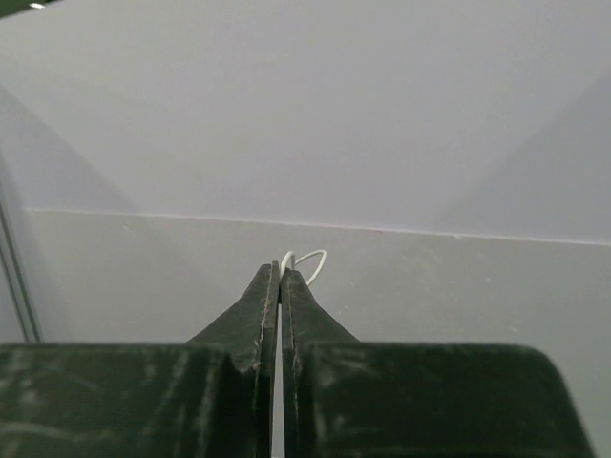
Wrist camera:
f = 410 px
**How much distance separates the camera from the spot at (348, 177)?
(A) 30.2 inches
(B) 9.7 inches
(C) 14.2 inches
(D) 20.7 inches**
(D) 20.7 inches

**How far apart, point to point, are the spot at (260, 342) and the spot at (40, 126)?
(A) 66.5 inches
(B) 16.5 inches
(C) 33.1 inches**
(C) 33.1 inches

**Which is closest to the camera between the spot at (260, 342) and the spot at (283, 112)?
(A) the spot at (260, 342)
(B) the spot at (283, 112)**
(A) the spot at (260, 342)

